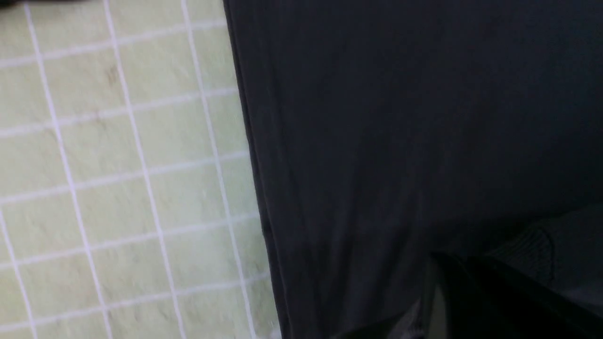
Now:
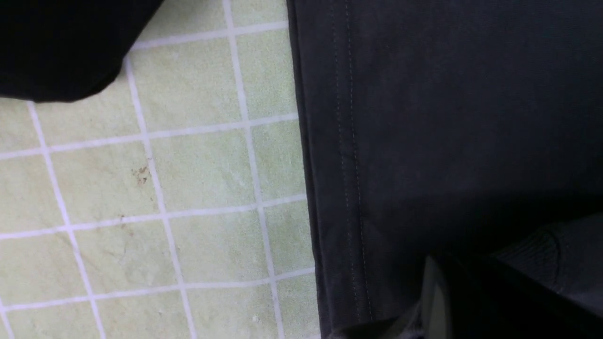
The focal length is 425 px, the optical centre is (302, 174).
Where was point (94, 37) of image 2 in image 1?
out of view
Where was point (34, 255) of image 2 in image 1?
[25, 147]
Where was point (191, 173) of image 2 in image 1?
[151, 70]
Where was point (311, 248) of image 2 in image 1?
[248, 129]
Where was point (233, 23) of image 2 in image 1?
out of view
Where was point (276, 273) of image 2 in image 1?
[222, 152]
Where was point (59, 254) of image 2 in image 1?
[46, 145]
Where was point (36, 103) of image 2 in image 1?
[33, 21]
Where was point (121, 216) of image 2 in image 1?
[97, 110]
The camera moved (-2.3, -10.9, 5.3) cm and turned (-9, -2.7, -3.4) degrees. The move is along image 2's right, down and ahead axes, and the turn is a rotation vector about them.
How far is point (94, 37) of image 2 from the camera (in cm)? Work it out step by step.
Match in image 1: out of view, so can't triangulate
Estimated depth ≈ 14.0 cm
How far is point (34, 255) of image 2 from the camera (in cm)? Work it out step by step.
Match in image 1: (25, 147)
Lens distortion: small
With the camera's turn undone = (25, 147) rotated by (9, 2.7, 3.4) degrees = (50, 65)
Parallax in y = 65 − 255 = -190 px
Pixels from centre = 65 − 174 = -109 px
Depth = (focal length × move down − pixels from centre × move ahead) / parallax = (425 × (-10.9) − (-109) × 5.3) / (-190) = (-4632.5 − (-577.7)) / (-190) = -4054.8 / (-190) = 21.3 cm
